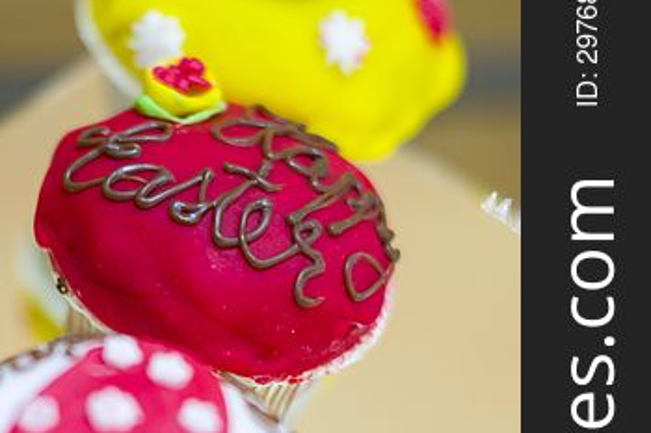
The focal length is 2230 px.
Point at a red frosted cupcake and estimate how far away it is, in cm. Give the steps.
Pixel: (218, 235)
Edge pixels: (54, 157), (382, 316)
Apparent span = sqrt((382 - 54)^2 + (316 - 157)^2) = 365 px
Actual span: about 7.1 cm
Depth = focal length * actual span / apparent span = 2230 * 7.1 / 365 = 43.4 cm
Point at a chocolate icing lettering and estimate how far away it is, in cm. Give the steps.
Pixel: (231, 199)
Edge pixels: (79, 144), (391, 236)
Apparent span = sqrt((391 - 79)^2 + (236 - 144)^2) = 325 px
Actual span: about 6.3 cm
Depth = focal length * actual span / apparent span = 2230 * 6.3 / 325 = 43.2 cm
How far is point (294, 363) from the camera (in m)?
0.44
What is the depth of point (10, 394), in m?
0.36
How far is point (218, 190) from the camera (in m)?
0.42
